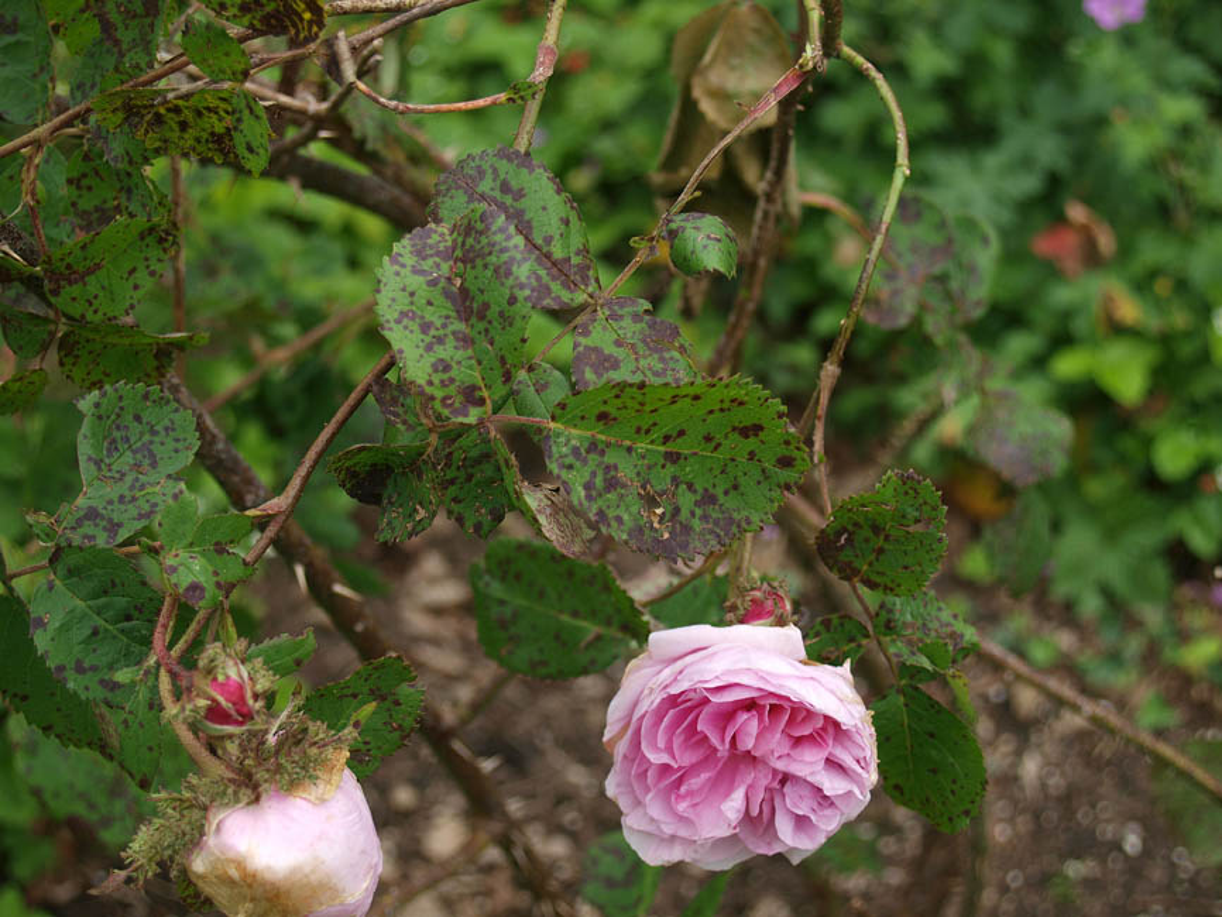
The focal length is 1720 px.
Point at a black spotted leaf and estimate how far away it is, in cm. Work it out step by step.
Pixel: (676, 460)
Edge pixels: (546, 457), (806, 466)
Size in the image = sqrt((806 - 546)**2 + (466 - 457)**2) = 260 px
Actual size ~ 6.1 cm
Depth = focal length * actual size / size in the image = 1720 * 6.1 / 260 = 40.4 cm
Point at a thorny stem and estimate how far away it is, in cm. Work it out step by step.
Pixel: (865, 277)
Edge pixels: (823, 505), (886, 82)
Size in the image = sqrt((886 - 823)**2 + (505 - 82)**2) = 428 px
Actual size ~ 11.4 cm
Depth = focal length * actual size / size in the image = 1720 * 11.4 / 428 = 45.8 cm
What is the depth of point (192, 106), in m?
0.419
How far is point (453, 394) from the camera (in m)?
0.401
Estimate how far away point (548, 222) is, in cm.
42.2
